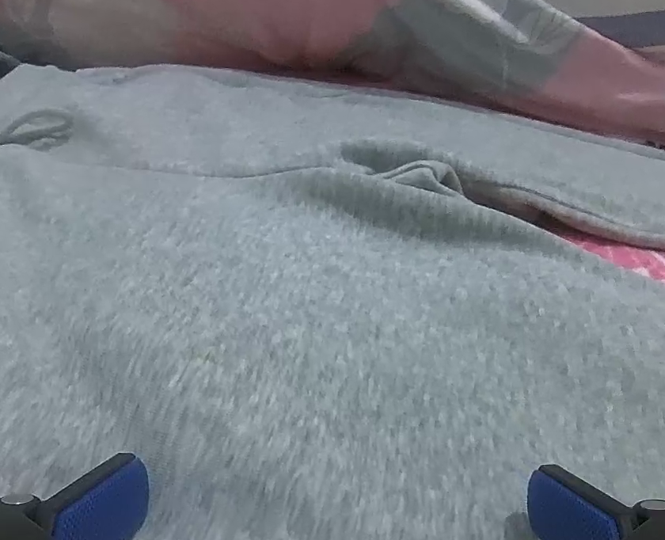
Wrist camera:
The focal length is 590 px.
Operator: what is distance of the point at (x=294, y=292) to the camera
In centimeters, please. Digits only.
Robot: 21.4
Operator: Please tell me whether the point at (x=382, y=222) or the point at (x=394, y=127) is farther from the camera.
Robot: point at (x=394, y=127)
Operator: How far into the scene is the point at (x=499, y=373), counting from the camera? In centimeters, please. Digits only.
Robot: 19.6
Operator: Tell me which of the point at (x=405, y=257) and the point at (x=574, y=433) is more distant from the lens.
Robot: point at (x=405, y=257)
Operator: distance camera the point at (x=119, y=379)
In centimeters, please. Digits only.
Robot: 16.4
Operator: Taking depth into account, what's the distance between the point at (x=119, y=379) and the point at (x=394, y=127)? In centimeters, please. Digits only.
Robot: 30.0
